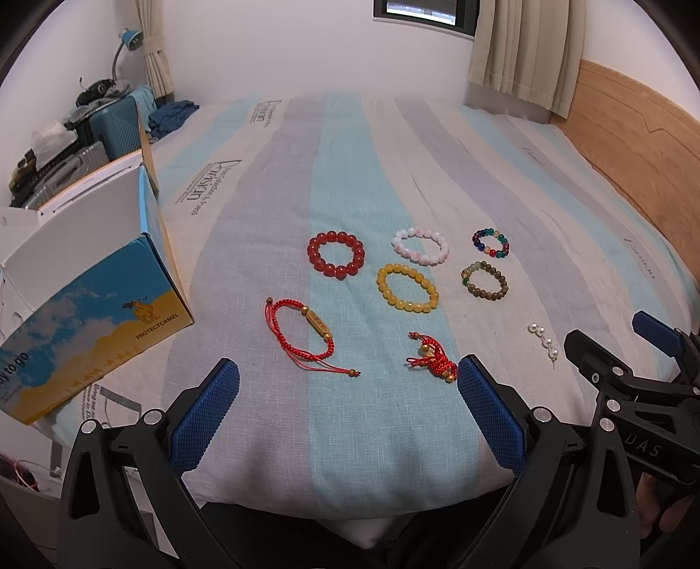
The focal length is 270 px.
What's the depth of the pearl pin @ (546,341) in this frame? 0.246 metres
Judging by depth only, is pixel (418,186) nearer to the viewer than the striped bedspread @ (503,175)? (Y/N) Y
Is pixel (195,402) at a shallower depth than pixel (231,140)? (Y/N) Y
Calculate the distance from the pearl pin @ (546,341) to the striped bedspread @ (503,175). 0.500 metres
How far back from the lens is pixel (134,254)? 0.164 metres
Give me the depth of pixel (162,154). 0.652 metres
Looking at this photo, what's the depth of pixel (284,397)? 0.211 metres
